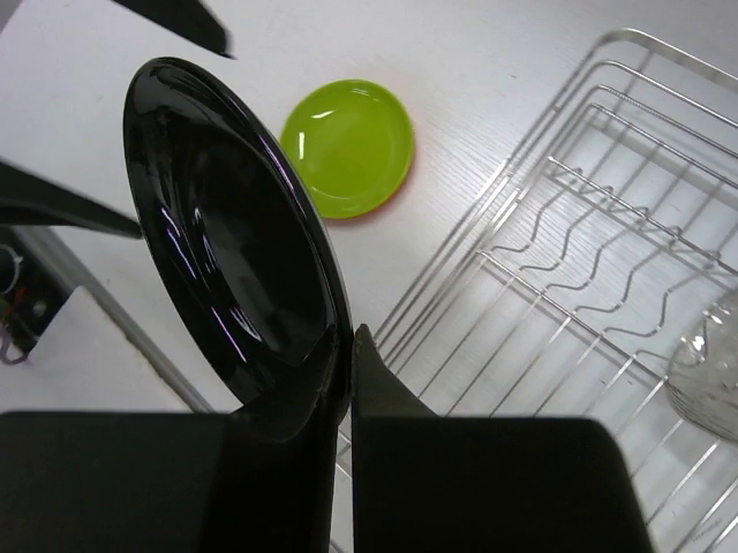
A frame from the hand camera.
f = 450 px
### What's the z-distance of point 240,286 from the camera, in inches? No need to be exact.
8 in

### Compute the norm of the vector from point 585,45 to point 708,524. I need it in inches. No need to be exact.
18 in

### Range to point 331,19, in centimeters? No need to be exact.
52 cm

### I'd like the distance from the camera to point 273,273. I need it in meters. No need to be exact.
0.18 m

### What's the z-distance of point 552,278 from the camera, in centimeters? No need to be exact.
43 cm

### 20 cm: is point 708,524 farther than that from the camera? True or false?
true

